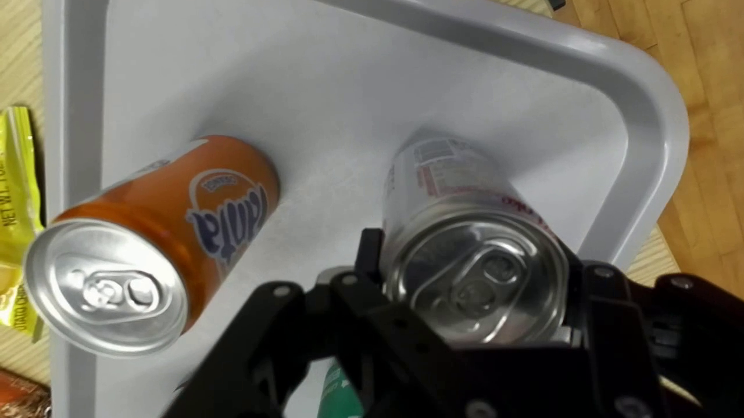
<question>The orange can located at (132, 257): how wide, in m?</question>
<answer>0.056 meters</answer>
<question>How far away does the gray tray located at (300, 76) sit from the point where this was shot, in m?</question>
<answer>0.210 meters</answer>
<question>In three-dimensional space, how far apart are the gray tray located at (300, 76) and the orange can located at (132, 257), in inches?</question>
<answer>4.6 inches</answer>
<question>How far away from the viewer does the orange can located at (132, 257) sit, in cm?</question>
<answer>13.4 centimeters</answer>
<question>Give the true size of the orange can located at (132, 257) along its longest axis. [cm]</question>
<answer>10.9 centimeters</answer>
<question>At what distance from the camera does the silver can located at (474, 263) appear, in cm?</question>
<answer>13.4 centimeters</answer>
